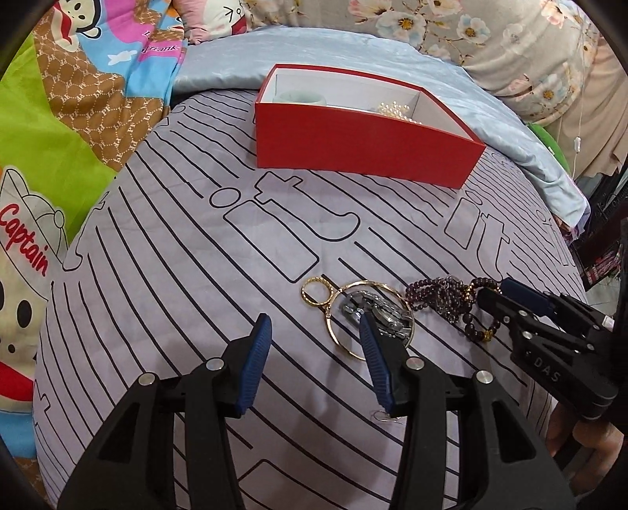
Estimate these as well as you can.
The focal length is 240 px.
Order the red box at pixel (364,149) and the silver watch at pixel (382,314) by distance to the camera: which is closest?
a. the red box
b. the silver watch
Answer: b. the silver watch
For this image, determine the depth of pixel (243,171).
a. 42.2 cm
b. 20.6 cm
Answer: b. 20.6 cm
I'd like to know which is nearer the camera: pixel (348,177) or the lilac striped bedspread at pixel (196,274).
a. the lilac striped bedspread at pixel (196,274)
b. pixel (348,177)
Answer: a. the lilac striped bedspread at pixel (196,274)
